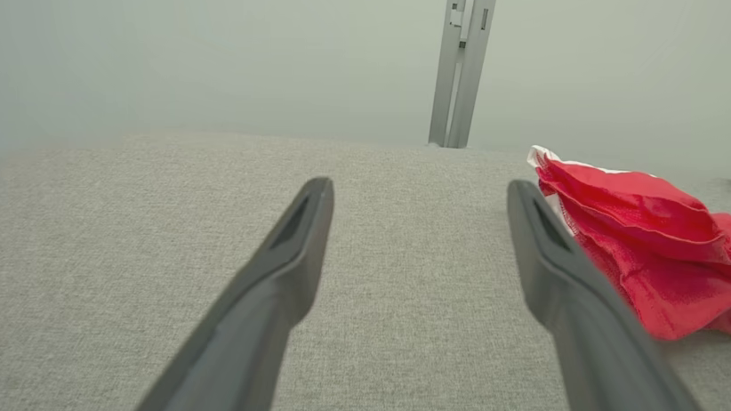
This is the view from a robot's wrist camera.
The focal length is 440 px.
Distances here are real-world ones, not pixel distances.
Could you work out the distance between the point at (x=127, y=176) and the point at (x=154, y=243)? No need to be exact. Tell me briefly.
Approximately 5 in.
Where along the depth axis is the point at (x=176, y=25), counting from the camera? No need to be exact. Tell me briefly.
It's 29 in away.
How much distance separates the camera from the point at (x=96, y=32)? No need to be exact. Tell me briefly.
The point at (x=96, y=32) sits about 30 in away.
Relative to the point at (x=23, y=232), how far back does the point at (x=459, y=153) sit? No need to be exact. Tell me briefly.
Something like 6 in.
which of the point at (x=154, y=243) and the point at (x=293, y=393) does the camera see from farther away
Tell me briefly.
The more distant is the point at (x=154, y=243).
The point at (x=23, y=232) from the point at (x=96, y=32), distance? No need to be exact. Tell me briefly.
Around 22 in.
